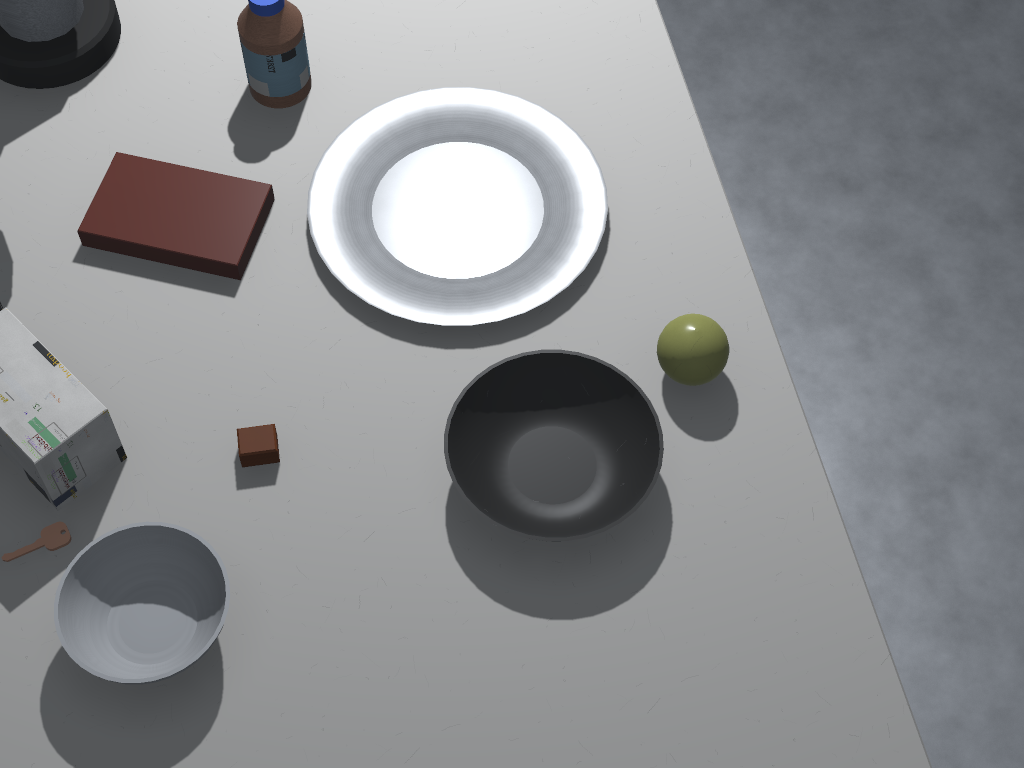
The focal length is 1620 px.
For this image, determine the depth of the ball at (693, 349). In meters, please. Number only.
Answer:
1.24
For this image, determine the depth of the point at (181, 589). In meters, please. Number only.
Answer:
1.19
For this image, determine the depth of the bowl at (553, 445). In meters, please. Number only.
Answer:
1.25
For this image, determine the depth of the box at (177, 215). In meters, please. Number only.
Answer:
1.34
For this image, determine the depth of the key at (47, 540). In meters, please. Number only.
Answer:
1.21
